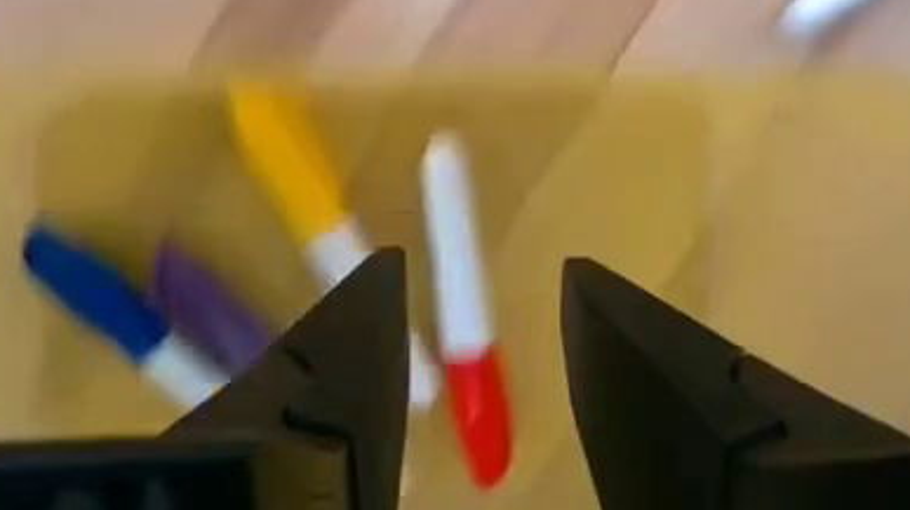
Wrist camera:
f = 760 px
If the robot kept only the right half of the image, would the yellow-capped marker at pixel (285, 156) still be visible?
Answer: no
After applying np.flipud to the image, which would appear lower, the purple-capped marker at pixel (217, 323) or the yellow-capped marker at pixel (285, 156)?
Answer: the yellow-capped marker
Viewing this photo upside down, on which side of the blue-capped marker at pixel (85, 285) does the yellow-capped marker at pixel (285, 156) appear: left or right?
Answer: left
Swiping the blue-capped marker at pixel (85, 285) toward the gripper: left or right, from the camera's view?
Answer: right
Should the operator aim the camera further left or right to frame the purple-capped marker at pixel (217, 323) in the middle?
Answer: left
